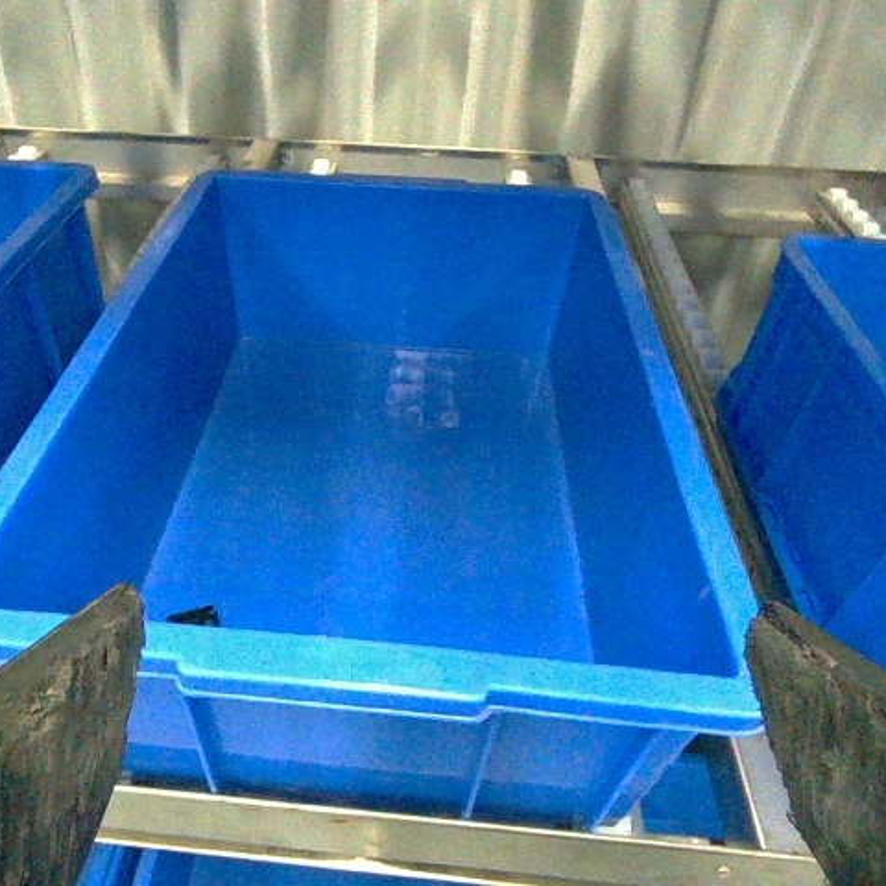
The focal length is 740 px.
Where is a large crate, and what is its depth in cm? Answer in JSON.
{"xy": [370, 419], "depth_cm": 67.1}
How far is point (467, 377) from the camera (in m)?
0.726
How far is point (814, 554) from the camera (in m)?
0.494
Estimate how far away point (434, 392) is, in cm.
70.6
